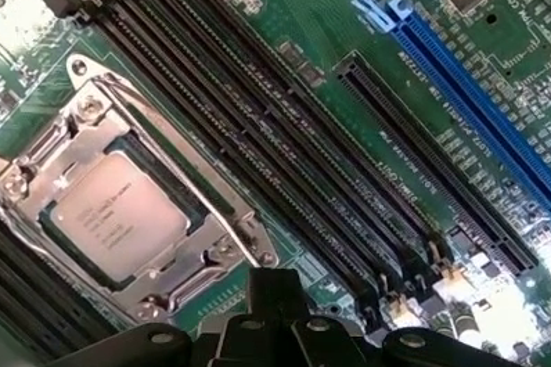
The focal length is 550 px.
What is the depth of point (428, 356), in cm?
9.6
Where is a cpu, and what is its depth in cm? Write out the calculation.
Position in the image: (116, 219)
Edges: (77, 178), (156, 257)
Span in pixels = sqrt((156 - 77)^2 + (257 - 178)^2) = 112 px
Actual span ≈ 4.1 cm
Distance from the camera = focal length * actual span / span in pixels = 550 * 4.1 / 112 = 20.1 cm
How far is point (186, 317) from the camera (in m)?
0.218
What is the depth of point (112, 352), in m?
0.097
